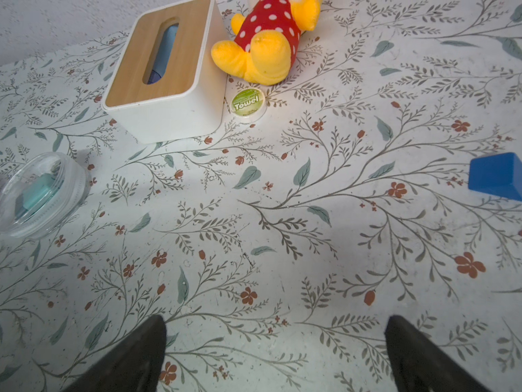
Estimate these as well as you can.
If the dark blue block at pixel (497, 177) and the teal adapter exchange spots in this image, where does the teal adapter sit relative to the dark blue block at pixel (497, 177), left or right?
Right.
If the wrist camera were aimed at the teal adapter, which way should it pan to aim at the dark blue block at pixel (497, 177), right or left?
Right.
